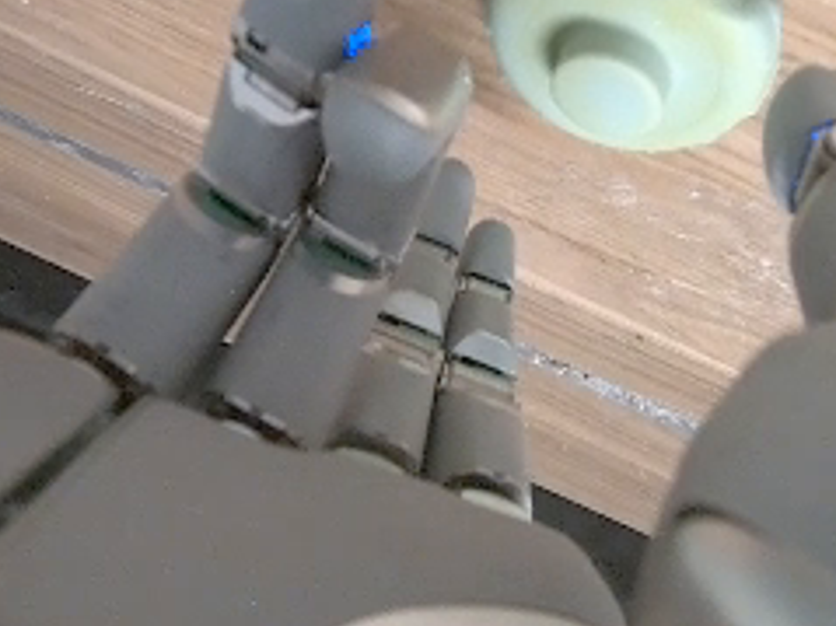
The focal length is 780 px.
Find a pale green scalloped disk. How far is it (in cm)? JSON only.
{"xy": [627, 22], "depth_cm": 15.7}
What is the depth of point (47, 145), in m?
0.395
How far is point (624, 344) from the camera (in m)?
0.334
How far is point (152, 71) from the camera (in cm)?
29.0
